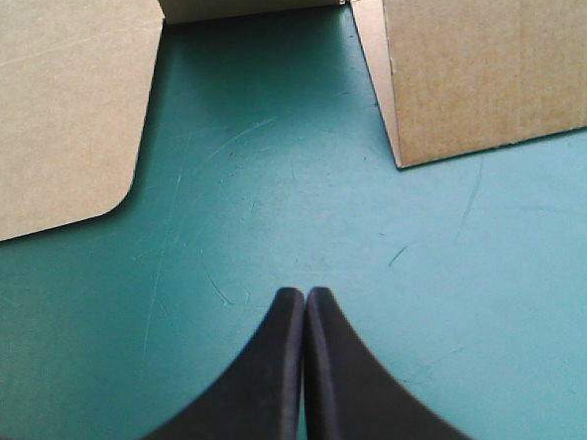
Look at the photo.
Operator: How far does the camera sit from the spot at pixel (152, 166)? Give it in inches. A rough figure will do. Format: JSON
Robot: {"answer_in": 10}
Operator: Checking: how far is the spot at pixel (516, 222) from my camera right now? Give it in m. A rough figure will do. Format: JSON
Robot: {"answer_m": 0.22}
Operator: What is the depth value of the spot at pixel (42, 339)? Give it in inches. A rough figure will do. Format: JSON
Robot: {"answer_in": 9}
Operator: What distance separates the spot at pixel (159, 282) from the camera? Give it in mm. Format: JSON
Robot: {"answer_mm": 229}
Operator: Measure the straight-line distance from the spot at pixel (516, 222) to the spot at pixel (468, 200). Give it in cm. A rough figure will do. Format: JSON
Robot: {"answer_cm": 2}
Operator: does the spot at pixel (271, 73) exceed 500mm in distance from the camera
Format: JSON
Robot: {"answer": false}
